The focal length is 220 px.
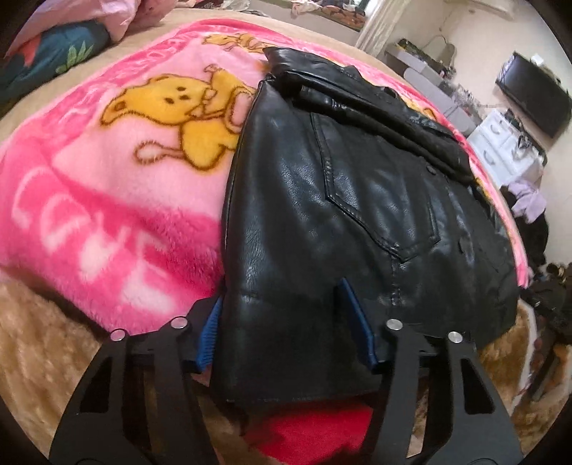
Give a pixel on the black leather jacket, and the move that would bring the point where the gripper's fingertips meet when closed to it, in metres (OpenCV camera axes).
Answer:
(322,200), offset (0.023, -0.052, 0.004)

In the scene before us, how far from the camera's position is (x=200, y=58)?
266mm

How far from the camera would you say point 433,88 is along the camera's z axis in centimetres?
143.8

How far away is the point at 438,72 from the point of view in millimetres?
1543

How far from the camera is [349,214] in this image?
0.139 m

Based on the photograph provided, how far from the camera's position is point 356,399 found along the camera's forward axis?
0.285 ft

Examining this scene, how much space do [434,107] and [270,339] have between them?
3.232 feet

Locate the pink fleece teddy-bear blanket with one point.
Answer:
(89, 200)

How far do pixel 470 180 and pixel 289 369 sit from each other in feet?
1.501

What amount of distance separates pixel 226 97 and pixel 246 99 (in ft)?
0.074

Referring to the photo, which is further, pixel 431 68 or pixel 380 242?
pixel 431 68

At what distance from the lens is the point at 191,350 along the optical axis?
0.061 meters

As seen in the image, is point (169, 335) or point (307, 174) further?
point (307, 174)

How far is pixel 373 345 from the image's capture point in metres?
0.064

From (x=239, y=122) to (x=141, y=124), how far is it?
0.286 ft

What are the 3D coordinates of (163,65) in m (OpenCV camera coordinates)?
(-0.184, -0.244, 0.226)

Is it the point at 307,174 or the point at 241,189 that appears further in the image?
the point at 307,174

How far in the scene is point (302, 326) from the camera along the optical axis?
0.316 ft

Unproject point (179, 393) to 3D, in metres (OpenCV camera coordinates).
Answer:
(-0.028, 0.044, 0.041)
